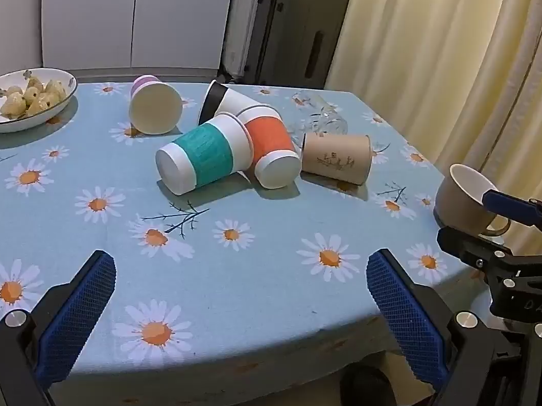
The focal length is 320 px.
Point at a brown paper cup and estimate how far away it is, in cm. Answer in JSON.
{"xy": [336, 159], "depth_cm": 38.7}
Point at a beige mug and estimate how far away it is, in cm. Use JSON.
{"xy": [464, 202], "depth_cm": 33.3}
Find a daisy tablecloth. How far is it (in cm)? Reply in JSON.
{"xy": [119, 248], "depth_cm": 27.1}
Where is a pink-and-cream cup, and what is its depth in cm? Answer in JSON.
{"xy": [154, 108], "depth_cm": 41.5}
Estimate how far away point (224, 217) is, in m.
0.331
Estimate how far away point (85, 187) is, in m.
0.324
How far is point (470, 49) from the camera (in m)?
0.791
